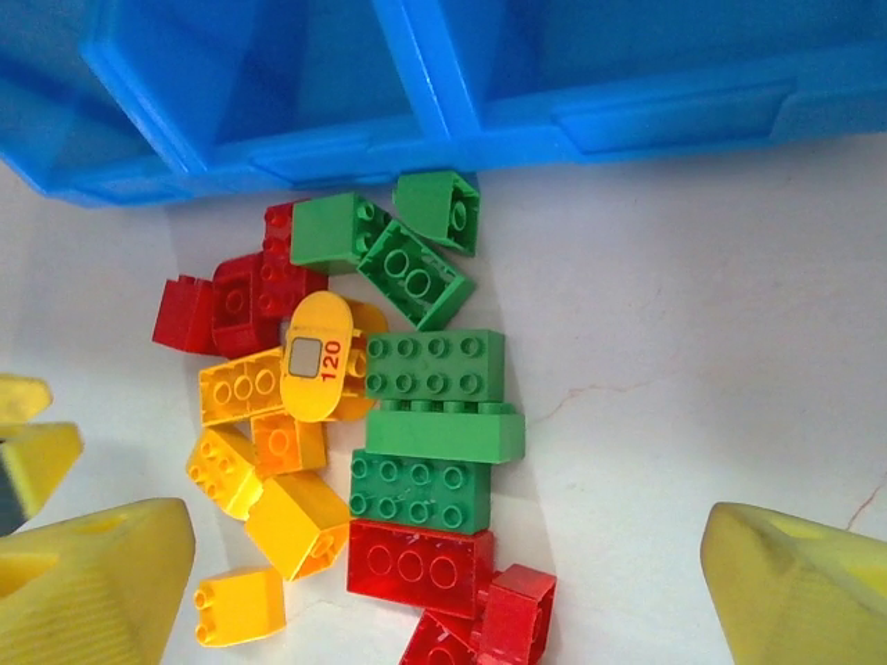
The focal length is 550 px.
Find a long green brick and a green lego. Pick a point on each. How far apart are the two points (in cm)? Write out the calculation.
Long green brick: pixel (485, 432), depth ≈ 21.7 cm
Green lego: pixel (438, 495), depth ≈ 23.6 cm
Difference in the image plane ≈ 3.6 cm
Depth difference = 23.6 - 21.7 = 1.9 cm
Distance = √(difference in the image plane² + depth difference²) = √(3.6² + 1.9²) = 4.1 cm
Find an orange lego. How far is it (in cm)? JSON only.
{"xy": [297, 522], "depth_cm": 25.3}
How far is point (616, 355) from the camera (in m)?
0.227
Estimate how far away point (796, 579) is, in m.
0.071
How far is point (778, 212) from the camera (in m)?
0.207
